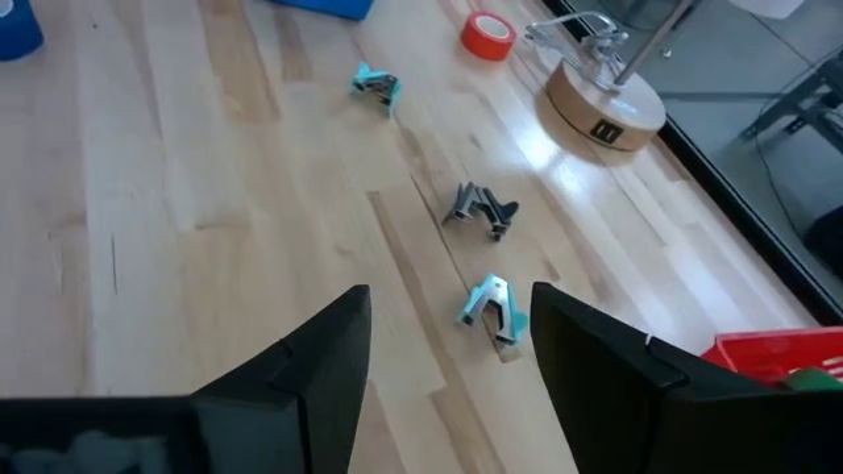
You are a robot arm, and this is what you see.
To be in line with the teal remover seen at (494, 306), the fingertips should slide 4 centimetres right.
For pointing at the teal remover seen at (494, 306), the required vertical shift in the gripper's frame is down.
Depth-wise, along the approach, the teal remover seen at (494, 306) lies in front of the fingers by 16 centimetres.
